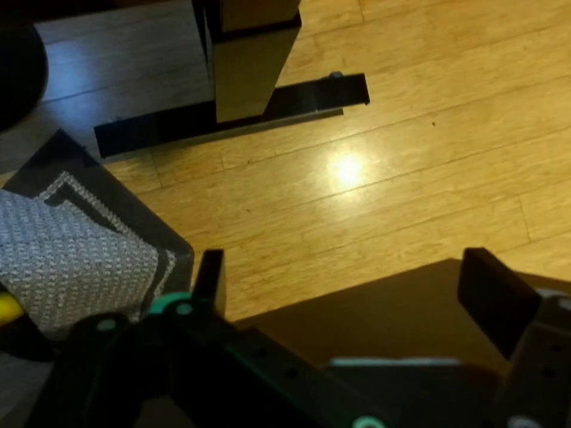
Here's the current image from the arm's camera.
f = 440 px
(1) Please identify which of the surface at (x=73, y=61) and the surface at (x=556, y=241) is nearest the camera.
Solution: The surface at (x=73, y=61).
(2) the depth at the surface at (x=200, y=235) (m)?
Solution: 1.124 metres.
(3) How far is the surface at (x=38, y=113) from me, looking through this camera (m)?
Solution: 1.067 metres.
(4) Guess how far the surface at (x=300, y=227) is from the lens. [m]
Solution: 1.166 metres.
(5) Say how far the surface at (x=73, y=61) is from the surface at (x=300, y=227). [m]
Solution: 0.721 metres.
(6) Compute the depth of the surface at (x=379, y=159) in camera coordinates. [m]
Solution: 1.195 metres.
